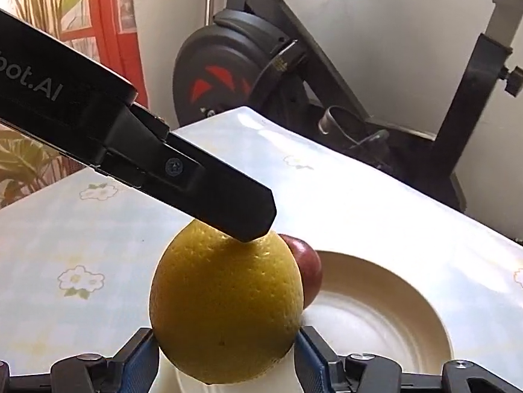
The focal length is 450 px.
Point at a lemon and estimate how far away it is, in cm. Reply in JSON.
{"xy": [226, 309], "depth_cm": 12.2}
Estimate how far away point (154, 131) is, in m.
0.106
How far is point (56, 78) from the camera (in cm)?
7.8
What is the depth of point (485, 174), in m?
1.008
